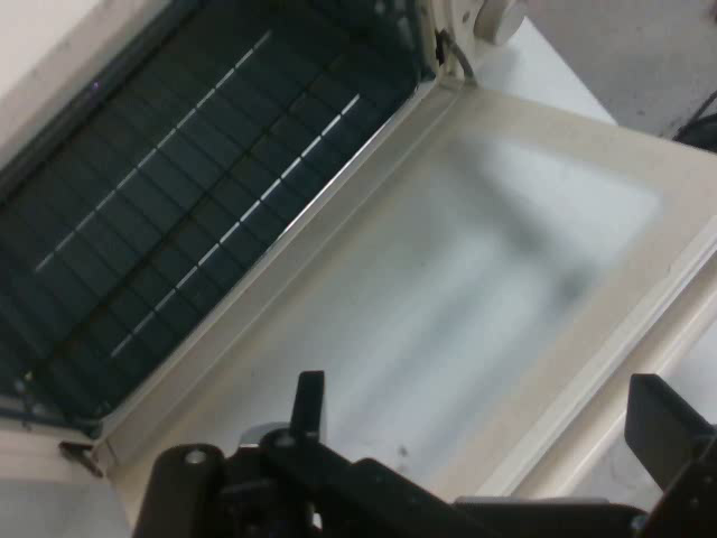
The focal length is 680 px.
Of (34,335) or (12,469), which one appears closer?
(12,469)

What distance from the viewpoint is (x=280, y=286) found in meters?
0.543

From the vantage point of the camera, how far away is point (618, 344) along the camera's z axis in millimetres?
347

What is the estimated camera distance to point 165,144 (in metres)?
0.590

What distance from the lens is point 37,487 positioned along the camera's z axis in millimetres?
555

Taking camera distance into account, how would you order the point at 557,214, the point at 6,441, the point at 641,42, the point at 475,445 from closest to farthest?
the point at 475,445 < the point at 6,441 < the point at 557,214 < the point at 641,42

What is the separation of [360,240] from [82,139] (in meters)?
0.270

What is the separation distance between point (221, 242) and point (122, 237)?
0.292 feet

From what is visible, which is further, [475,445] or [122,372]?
[122,372]

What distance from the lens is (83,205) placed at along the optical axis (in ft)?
1.945

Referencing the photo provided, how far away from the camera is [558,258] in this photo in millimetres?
517

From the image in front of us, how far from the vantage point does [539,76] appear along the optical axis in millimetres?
567

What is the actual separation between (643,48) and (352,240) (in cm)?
115.3

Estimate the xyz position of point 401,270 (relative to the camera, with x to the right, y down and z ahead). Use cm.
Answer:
(3.4, 0.2, 54.2)

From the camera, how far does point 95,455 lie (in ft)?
1.721

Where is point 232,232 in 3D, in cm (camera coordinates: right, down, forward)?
(-10.5, -2.9, 55.9)

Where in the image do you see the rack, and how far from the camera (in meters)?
(169, 191), 0.579 meters

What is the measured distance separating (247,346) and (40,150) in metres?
0.262
